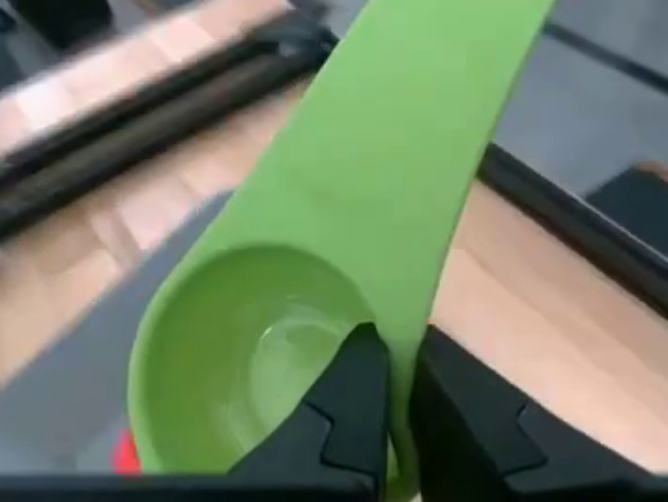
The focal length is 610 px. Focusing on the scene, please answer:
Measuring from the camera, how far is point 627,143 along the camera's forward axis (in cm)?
159.8

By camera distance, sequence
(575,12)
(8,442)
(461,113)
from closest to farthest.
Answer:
1. (461,113)
2. (8,442)
3. (575,12)

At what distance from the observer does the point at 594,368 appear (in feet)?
1.104

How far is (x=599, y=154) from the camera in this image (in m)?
1.580

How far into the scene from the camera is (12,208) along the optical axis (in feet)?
1.487

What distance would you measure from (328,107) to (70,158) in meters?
0.432

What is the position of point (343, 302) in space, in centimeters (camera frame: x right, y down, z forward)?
(0.2, 0.9, 11.0)

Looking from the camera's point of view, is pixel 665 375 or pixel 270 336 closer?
pixel 270 336

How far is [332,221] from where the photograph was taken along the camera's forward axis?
10.8 centimetres

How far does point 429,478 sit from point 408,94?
6.6 cm

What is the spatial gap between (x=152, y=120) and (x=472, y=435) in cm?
48.2

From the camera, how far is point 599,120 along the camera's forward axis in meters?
1.660

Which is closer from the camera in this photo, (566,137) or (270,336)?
(270,336)

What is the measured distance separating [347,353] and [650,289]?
319 mm

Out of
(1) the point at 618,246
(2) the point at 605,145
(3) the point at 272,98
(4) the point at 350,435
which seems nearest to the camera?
(4) the point at 350,435

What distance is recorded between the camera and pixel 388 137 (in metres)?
0.110

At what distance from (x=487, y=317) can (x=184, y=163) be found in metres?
0.266

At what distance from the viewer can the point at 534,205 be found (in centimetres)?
40.2

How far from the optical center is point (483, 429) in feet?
0.225

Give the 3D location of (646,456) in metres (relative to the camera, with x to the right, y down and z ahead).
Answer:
(0.158, 0.104, 0.304)

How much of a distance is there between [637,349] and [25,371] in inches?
12.59

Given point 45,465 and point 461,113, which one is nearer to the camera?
point 461,113

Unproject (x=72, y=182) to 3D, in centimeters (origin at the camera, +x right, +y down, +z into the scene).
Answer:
(-19.9, -5.2, 46.4)
